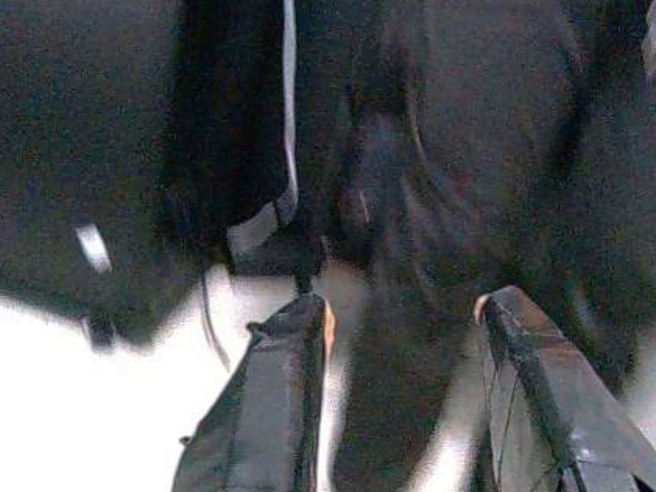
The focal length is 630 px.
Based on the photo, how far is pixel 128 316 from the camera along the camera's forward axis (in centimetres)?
97.5

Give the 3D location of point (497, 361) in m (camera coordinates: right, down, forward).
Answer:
(0.025, 0.017, 0.092)

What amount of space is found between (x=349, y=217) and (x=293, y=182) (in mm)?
422

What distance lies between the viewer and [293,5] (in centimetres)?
107.7

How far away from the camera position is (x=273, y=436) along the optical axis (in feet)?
0.23

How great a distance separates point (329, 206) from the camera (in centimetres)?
85.8

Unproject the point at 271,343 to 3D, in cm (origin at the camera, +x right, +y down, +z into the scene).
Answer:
(-0.7, 1.3, 8.6)

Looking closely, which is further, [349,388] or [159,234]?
[159,234]

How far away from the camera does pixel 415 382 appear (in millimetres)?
607

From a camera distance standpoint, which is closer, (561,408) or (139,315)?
(561,408)

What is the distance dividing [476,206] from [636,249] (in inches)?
5.43

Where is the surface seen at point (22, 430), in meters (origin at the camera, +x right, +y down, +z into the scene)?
(-0.401, 0.243, 0.839)

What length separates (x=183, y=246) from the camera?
1025 mm

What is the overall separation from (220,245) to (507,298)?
1151mm

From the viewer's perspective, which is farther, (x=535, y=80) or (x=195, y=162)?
(x=195, y=162)

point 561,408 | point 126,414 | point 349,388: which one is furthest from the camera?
point 126,414

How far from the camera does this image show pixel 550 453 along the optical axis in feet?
0.23

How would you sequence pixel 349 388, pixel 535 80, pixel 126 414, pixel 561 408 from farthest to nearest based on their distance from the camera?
1. pixel 126 414
2. pixel 349 388
3. pixel 535 80
4. pixel 561 408

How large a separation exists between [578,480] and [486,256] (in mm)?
506

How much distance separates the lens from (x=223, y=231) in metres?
1.22

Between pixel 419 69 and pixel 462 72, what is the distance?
1.75 inches

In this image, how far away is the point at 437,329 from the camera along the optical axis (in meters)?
0.59

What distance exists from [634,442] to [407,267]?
505 millimetres
